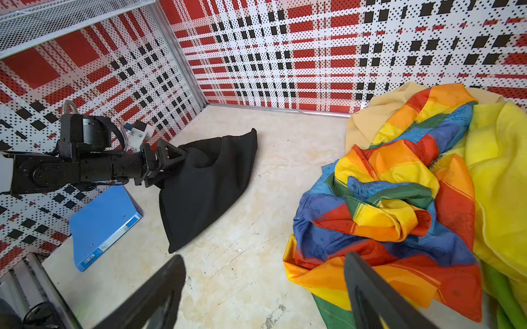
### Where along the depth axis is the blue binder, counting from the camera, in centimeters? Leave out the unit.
50.4

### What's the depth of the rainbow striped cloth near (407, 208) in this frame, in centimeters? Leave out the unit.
24.2

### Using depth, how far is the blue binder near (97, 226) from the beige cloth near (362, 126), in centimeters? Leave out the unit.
76.2

